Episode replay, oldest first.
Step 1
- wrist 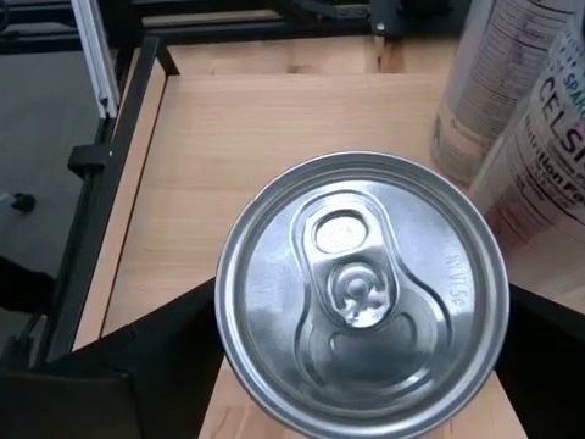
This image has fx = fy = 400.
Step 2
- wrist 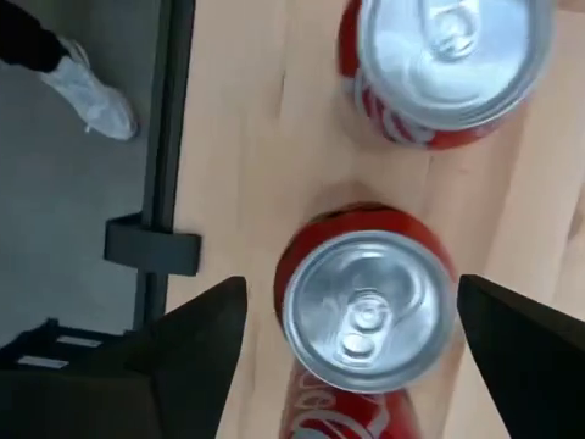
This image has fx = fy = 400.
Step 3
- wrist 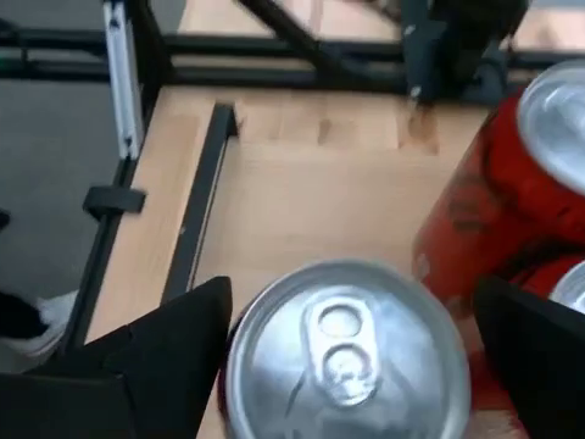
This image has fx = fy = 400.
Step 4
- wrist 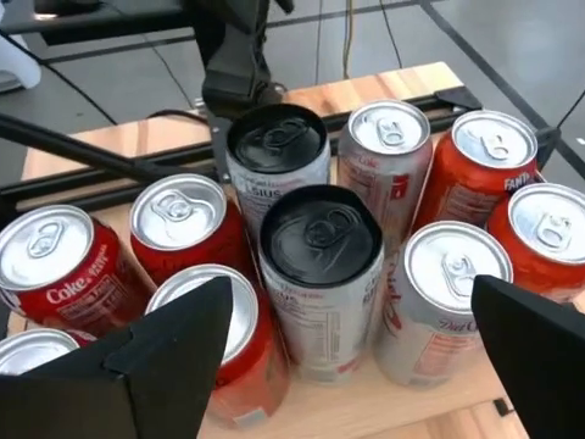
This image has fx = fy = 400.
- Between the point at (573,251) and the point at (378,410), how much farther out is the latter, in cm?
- approximately 7.4 cm
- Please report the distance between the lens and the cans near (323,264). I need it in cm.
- approximately 17.1 cm
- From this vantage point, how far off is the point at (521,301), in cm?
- approximately 8.3 cm
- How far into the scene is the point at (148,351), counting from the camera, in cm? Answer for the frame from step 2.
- approximately 6.6 cm
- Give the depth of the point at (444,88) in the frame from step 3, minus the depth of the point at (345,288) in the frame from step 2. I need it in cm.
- 33.0 cm
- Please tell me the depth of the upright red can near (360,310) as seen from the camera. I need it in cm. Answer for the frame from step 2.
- approximately 12.3 cm
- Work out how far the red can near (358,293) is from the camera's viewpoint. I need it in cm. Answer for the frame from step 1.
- approximately 8.3 cm
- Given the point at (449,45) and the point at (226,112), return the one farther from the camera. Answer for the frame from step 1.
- the point at (449,45)
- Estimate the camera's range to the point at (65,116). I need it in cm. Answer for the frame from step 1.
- approximately 154.2 cm
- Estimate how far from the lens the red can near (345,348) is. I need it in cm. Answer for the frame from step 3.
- approximately 9.4 cm
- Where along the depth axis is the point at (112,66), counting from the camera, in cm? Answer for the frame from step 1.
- approximately 49.6 cm
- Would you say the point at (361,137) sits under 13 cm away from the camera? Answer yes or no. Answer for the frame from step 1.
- no
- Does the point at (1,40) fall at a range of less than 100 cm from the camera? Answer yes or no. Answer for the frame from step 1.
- yes
